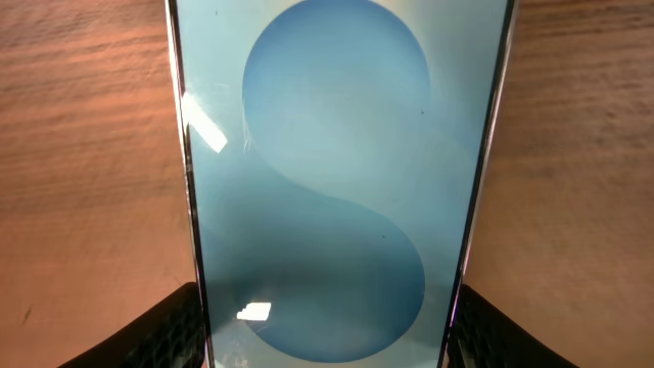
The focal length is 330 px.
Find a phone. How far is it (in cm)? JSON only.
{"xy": [337, 91], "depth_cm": 7.3}
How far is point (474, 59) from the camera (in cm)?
7.3
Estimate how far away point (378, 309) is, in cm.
8.9
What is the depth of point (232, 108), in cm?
7.4
